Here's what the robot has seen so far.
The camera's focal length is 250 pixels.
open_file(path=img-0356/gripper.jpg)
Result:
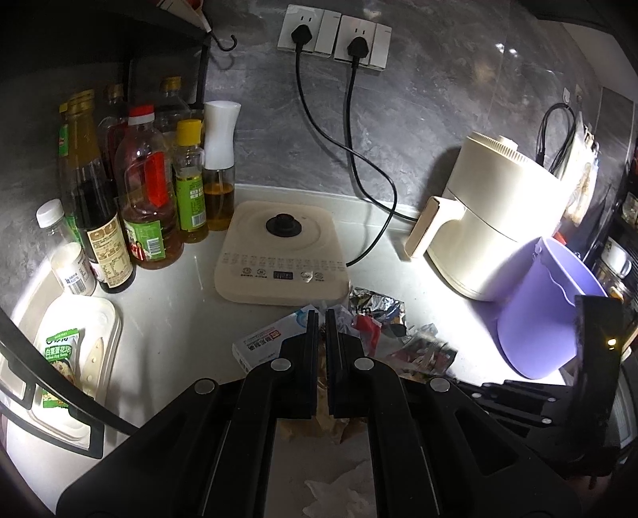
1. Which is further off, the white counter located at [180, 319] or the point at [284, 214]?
The point at [284, 214] sits farther back.
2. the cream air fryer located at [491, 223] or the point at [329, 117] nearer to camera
It looks like the cream air fryer located at [491, 223] is nearer.
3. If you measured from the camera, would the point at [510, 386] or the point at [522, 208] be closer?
The nearer one is the point at [510, 386].
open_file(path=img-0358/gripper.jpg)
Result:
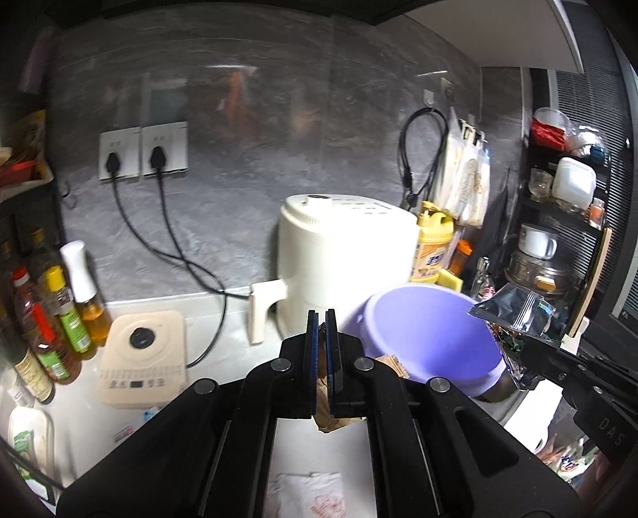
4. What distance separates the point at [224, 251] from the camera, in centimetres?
Somewhere near 46.7 centimeters.
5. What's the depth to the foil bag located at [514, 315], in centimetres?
I'd estimate 12.0 centimeters.
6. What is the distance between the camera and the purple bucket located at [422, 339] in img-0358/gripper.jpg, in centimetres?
That's 36.4 centimeters.
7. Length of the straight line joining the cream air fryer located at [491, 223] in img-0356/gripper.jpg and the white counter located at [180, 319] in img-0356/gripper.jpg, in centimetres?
It's about 43.9 centimeters.
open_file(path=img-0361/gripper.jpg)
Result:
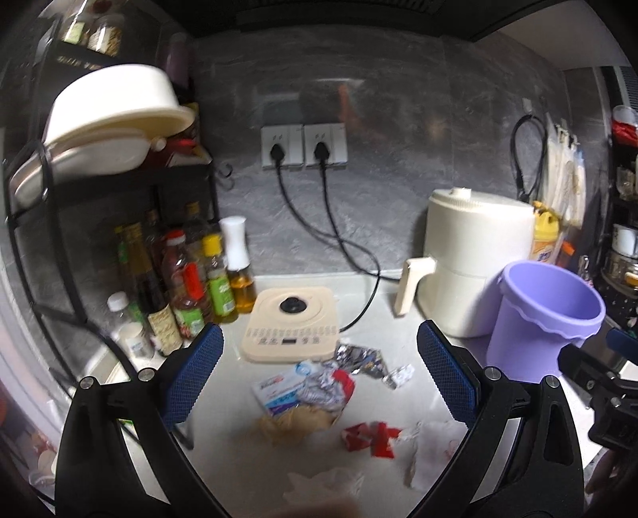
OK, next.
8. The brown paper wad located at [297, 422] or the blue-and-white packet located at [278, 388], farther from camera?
The blue-and-white packet, by depth.
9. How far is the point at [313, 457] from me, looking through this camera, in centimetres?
22.1 centimeters or so.
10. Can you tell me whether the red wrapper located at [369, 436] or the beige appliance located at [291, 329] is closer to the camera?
The red wrapper, by the look of it.
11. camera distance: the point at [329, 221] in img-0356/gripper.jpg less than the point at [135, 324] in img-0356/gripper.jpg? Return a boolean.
false
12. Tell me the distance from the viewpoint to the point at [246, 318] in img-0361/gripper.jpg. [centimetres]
That's 51.0 centimeters.
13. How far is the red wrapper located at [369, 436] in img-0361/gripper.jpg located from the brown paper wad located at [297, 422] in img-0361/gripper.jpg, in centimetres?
9.6 centimeters
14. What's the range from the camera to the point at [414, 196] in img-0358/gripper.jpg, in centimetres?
56.9 centimeters or so.
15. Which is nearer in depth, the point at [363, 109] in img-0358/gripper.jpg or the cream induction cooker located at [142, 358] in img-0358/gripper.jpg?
Pretty sure it's the cream induction cooker located at [142, 358] in img-0358/gripper.jpg.
